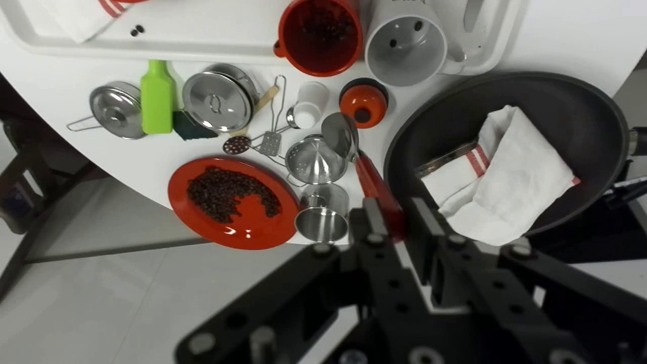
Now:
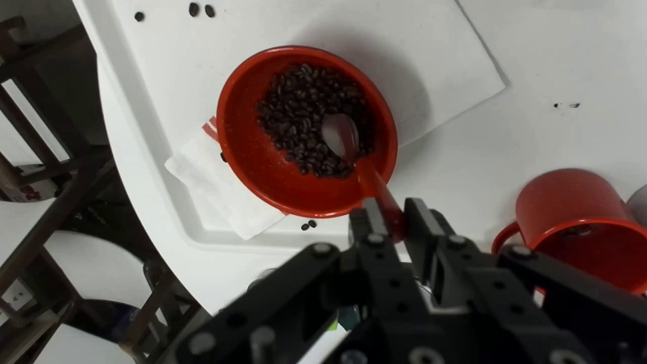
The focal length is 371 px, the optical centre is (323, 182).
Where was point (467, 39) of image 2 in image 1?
out of view
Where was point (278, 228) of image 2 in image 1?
[110, 34]
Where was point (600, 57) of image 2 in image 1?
out of view
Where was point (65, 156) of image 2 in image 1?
out of view
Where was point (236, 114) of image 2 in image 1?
out of view
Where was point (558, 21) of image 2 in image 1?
out of view
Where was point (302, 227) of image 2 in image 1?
[131, 33]
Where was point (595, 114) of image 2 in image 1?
out of view
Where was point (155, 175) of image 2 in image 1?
out of view
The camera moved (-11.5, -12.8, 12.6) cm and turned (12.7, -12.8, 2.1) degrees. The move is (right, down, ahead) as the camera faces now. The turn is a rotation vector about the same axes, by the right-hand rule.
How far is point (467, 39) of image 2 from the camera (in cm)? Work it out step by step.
Match in image 1: out of view, so can't triangulate
Depth by eye ≈ 29.0 cm
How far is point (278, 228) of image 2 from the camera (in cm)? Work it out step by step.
Match in image 1: (110, 34)
Lens distortion: small
Without the rotation = (110, 34) rotated by (-12.7, 12.8, -2.1) degrees = (214, 137)
Disparity in y = 137 - 228 = -91 px
Pixels from centre = 137 - 182 = -45 px
Depth = (focal length * move down - pixels from centre * move ahead) / disparity = (371 * (-12.8) - (-45) * 12.6) / (-91) = (-4748.8 - (-567)) / (-91) = -4181.8 / (-91) = 46.0 cm
